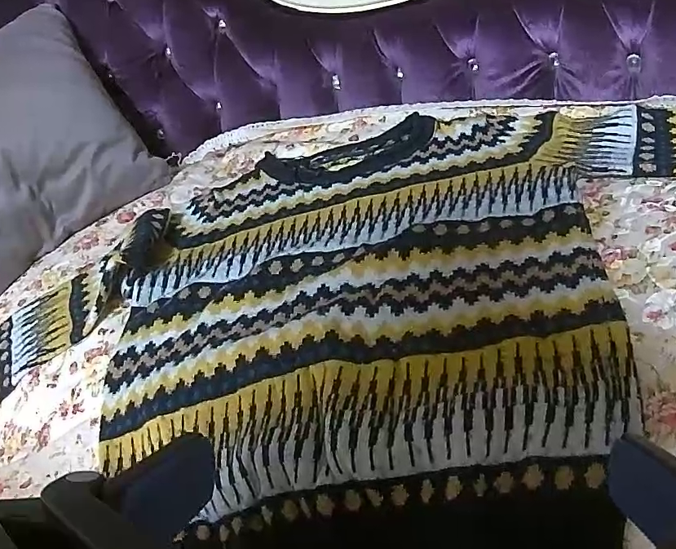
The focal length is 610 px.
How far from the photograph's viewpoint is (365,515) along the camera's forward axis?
29.7 cm

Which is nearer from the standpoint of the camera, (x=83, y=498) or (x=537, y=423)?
(x=83, y=498)

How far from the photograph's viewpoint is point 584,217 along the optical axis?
407 mm

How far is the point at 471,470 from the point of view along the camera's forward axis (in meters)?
0.284

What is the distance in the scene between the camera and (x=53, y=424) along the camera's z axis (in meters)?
0.467

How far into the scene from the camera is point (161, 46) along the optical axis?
31.94 inches

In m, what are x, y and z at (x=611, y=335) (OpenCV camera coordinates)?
(0.150, 0.033, 0.308)

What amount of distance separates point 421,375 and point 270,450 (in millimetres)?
98

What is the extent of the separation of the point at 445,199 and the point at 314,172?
178 millimetres

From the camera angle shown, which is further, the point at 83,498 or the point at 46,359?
the point at 46,359

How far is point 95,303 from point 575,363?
1.423 ft

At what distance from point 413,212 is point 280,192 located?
17.9 centimetres

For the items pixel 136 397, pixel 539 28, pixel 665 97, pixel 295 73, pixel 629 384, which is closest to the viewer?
pixel 629 384

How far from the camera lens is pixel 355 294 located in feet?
1.360

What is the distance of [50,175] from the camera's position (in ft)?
2.264

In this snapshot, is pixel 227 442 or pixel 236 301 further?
pixel 236 301

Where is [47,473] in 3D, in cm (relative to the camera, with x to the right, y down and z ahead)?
(-23.0, 15.0, 41.7)

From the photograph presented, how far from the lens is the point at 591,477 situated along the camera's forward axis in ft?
0.831

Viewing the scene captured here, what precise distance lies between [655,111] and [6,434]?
68.3 cm

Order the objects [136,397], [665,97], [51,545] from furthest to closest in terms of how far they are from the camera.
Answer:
[665,97], [136,397], [51,545]

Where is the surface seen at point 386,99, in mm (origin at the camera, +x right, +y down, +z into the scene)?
(57, -215, 724)

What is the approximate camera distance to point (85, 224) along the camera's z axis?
2.383 feet

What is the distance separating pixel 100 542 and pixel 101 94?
78.5 centimetres
